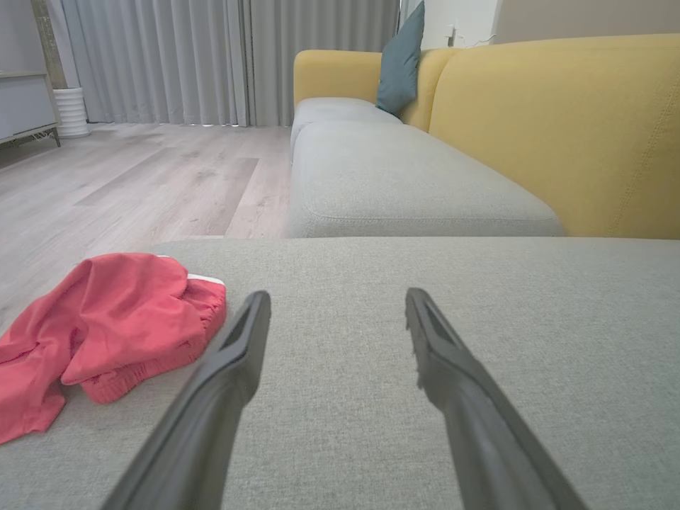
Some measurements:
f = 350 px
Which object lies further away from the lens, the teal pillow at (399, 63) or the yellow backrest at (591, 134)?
teal pillow
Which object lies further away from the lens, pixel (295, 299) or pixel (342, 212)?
pixel (342, 212)
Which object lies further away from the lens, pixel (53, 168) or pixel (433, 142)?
pixel (53, 168)
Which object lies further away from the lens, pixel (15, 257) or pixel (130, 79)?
pixel (130, 79)
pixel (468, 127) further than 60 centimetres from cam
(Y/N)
Y.
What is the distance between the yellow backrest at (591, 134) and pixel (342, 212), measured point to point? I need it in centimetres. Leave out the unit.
53
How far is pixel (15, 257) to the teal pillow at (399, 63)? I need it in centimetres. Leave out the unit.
183
